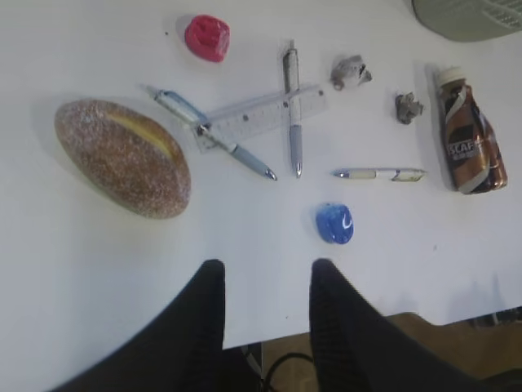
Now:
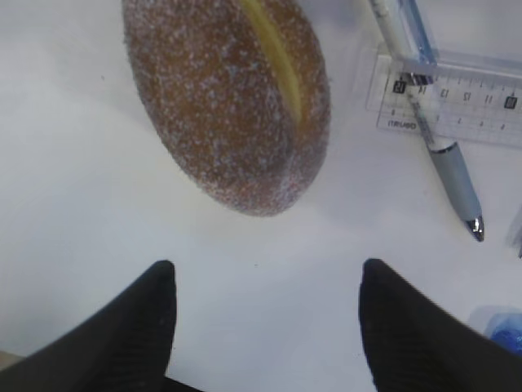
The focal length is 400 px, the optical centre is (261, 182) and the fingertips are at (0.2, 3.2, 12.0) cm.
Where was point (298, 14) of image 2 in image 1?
[147, 118]
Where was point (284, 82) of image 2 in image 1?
[157, 144]
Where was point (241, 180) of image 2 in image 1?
[163, 189]
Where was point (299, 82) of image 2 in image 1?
[163, 142]
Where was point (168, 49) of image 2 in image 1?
[108, 151]
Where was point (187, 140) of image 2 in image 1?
[133, 182]
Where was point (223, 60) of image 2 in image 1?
[132, 144]
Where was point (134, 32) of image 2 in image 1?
[87, 153]
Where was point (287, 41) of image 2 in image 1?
[149, 129]
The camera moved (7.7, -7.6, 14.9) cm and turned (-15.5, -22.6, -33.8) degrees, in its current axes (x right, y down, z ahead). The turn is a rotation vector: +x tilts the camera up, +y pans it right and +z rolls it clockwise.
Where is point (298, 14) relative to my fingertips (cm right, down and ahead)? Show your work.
Match in image 1: (147, 118)
Lens distortion: small
Without the rotation = (147, 118) rotated by (15.5, 22.6, 33.8) degrees = (390, -6)
Parallax in x = 390 − 298 = 92 px
Pixels from centre = 390 − 261 = 129 px
Depth = (focal length × move right − pixels from centre × move ahead) ÷ parallax = (400 × 7.7 − 129 × 14.9) ÷ 92 = (3080 − 1922.1) ÷ 92 = 1157.9 ÷ 92 = 12.6 cm
Right of the camera = (x − centre x) × depth ÷ focal length = (298 − 261) × 12.6 ÷ 400 = 1.2 cm
Down from the camera = (y − centre y) × depth ÷ focal length = (14 − 182) × 12.6 ÷ 400 = -5.3 cm
From the fingertips = (right, down, depth) − fingertips = (1.2, -5.3, 12.6) − (0.2, 3.2, 12.0) = (1.0, -8.5, 0.6) cm
Is that point where the fingertips would close? no
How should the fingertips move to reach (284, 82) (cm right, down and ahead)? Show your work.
Match in image 1: (157, 144)
Lens distortion: small
Without the rotation = (157, 144) rotated by (15.5, 22.6, 33.8) degrees = (382, 26)
Parallax in x = 382 − 284 = 98 px
Pixels from centre = 382 − 261 = 121 px
Depth = (focal length × move right − pixels from centre × move ahead) ÷ parallax = (400 × 7.7 − 121 × 14.9) ÷ 98 = (3080 − 1802.9) ÷ 98 = 1277.1 ÷ 98 = 13.0 cm
Right of the camera = (x − centre x) × depth ÷ focal length = (284 − 261) × 13.0 ÷ 400 = 0.7 cm
Down from the camera = (y − centre y) × depth ÷ focal length = (82 − 182) × 13.0 ÷ 400 = -3.2 cm
From the fingertips = (right, down, depth) − fingertips = (0.7, -3.2, 13.0) − (0.2, 3.2, 12.0) = (0.5, -6.4, 1.0) cm
Is that point where the fingertips would close? no
